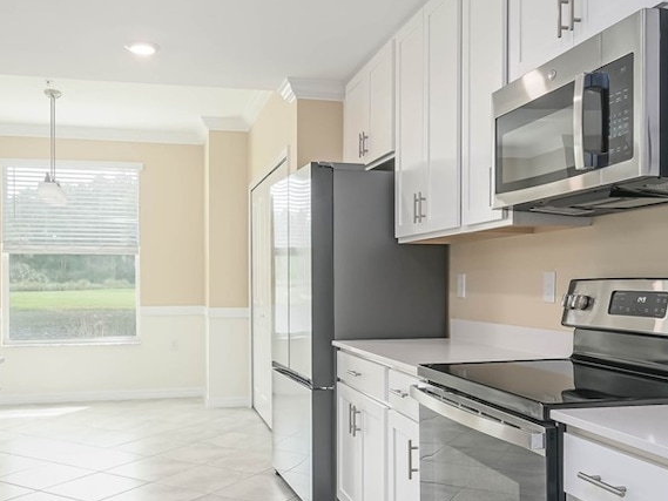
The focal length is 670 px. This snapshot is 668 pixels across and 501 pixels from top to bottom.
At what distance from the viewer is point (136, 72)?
4.02 m

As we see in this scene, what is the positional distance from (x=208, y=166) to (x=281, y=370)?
2924 mm

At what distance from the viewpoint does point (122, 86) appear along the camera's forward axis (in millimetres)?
5088

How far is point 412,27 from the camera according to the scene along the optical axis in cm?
313

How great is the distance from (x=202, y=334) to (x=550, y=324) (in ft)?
15.6

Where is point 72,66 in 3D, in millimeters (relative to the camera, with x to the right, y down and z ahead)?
(-1516, -1065, 3882)

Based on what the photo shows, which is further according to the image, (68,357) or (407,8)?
(68,357)

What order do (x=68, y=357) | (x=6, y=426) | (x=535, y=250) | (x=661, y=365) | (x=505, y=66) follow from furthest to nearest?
1. (x=68, y=357)
2. (x=6, y=426)
3. (x=535, y=250)
4. (x=505, y=66)
5. (x=661, y=365)

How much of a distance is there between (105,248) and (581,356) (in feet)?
17.4

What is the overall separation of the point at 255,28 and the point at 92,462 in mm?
2931

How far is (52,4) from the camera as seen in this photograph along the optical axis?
9.82ft

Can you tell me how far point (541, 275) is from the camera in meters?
2.68

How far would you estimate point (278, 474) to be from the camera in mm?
4039

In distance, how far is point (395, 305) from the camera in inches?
134

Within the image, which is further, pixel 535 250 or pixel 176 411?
pixel 176 411

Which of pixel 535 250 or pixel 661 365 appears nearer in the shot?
pixel 661 365

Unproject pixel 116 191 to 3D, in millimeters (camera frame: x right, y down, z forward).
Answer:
(-2160, -581, 6648)

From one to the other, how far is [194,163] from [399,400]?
4.83 meters

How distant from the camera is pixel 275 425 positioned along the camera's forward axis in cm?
400

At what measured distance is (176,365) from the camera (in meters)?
6.71

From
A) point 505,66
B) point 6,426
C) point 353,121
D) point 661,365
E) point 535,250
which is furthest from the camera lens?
point 6,426

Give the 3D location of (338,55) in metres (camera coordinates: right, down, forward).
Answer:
(0.02, -1.07, 3.73)

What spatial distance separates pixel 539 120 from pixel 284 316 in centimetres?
221
